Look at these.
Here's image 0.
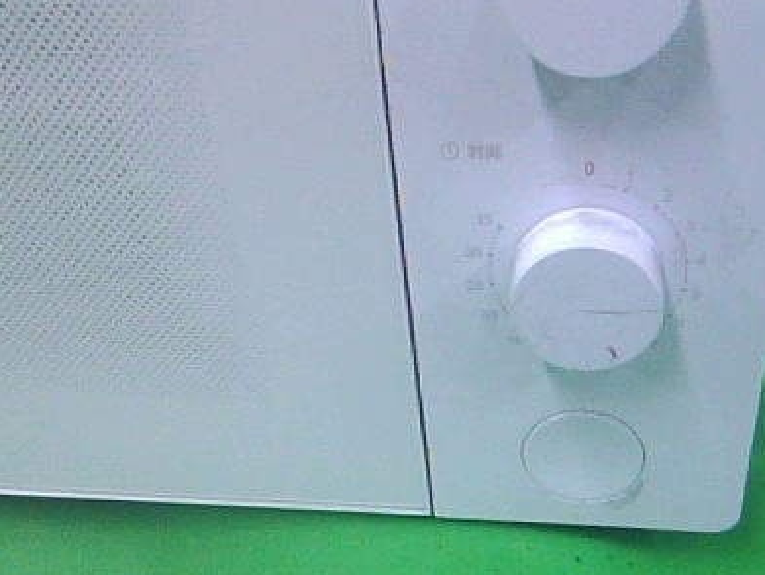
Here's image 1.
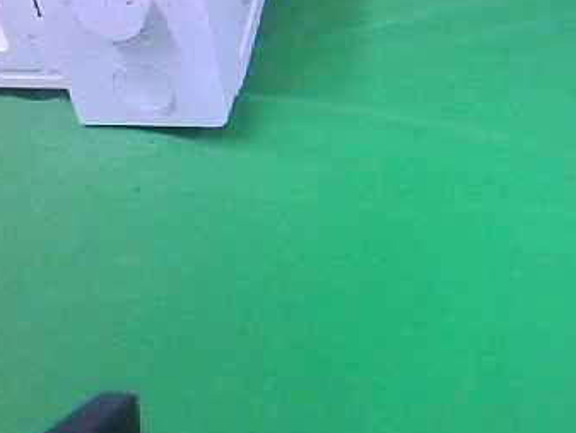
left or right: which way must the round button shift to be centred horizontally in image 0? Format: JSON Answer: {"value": "left"}
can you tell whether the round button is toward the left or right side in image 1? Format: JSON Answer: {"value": "left"}
